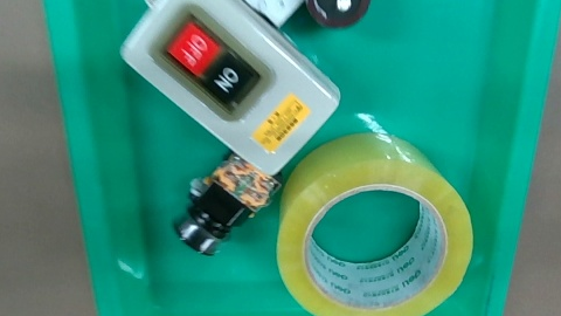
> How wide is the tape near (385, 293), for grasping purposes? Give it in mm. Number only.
107
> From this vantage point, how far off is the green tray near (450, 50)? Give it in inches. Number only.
10.3
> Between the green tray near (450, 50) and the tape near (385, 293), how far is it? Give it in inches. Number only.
5.9
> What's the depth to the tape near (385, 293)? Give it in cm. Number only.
28.0
